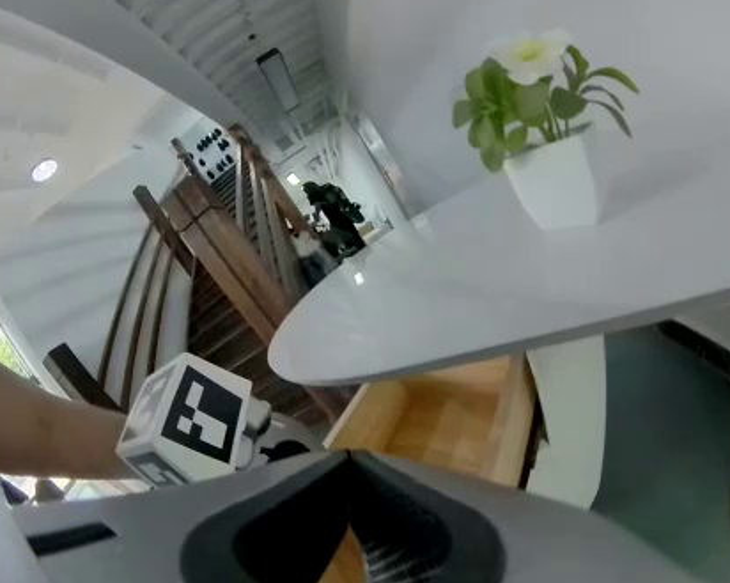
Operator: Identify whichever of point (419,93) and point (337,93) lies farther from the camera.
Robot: point (337,93)
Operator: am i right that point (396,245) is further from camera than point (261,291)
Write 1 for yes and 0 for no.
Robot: 0
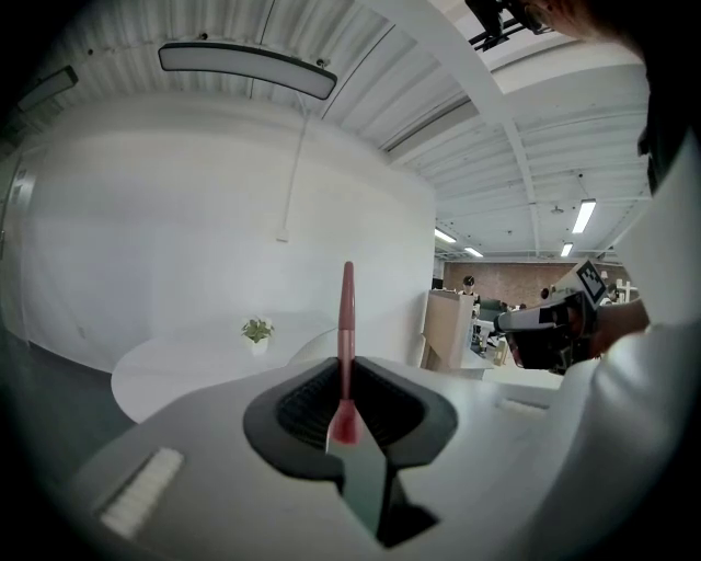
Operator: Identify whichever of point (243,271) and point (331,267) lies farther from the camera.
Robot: point (331,267)
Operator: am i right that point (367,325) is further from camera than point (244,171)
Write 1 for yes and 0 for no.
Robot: 1
